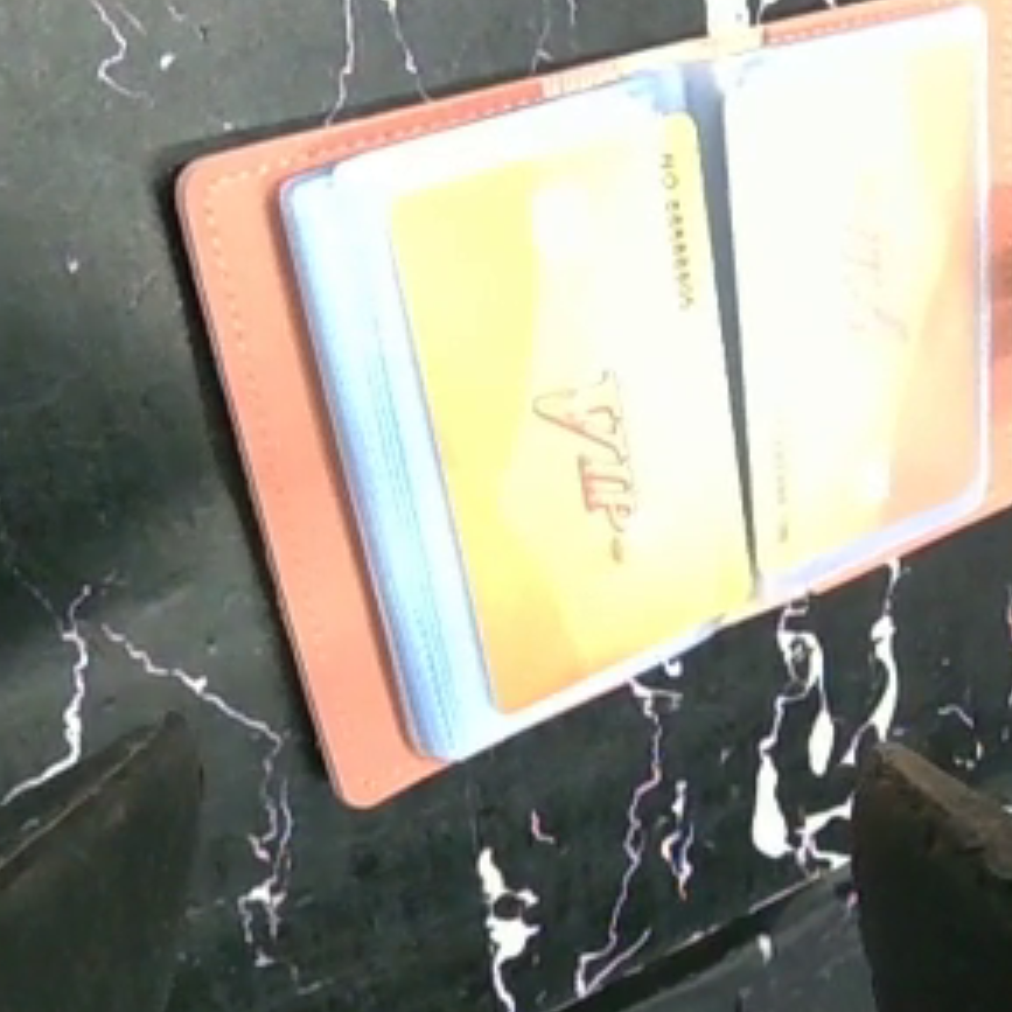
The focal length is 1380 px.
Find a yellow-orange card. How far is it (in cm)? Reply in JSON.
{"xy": [555, 274], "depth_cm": 20.6}
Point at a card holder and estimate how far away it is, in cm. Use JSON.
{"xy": [369, 372], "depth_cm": 19.7}
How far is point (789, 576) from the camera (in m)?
0.254
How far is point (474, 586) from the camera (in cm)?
21.6
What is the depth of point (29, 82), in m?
0.173
